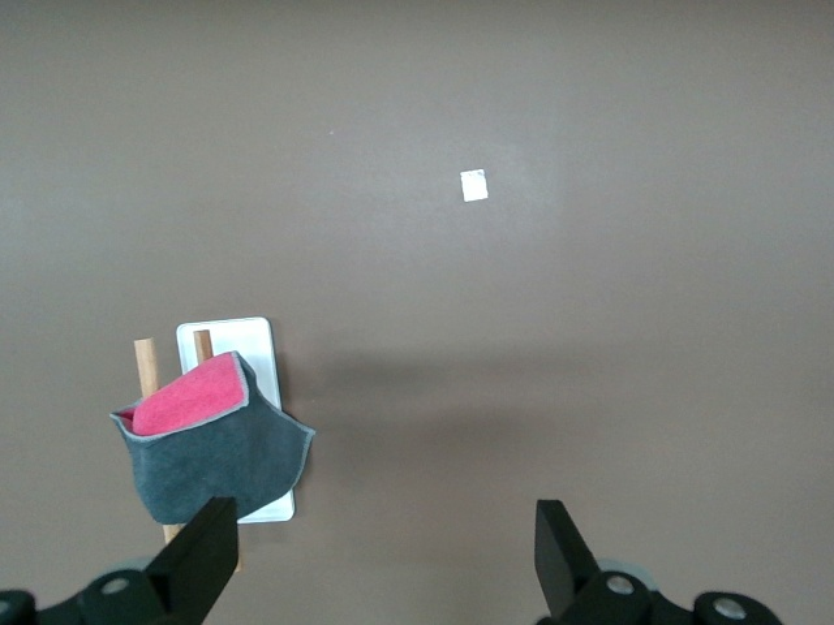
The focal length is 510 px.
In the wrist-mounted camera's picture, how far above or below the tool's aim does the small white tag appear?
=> 17.4 cm up
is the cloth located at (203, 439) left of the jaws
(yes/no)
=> Yes
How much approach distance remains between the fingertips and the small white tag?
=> Approximately 38.8 cm
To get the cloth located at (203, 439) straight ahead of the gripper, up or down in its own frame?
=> Down
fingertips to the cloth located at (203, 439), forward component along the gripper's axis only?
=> Approximately 28.2 cm
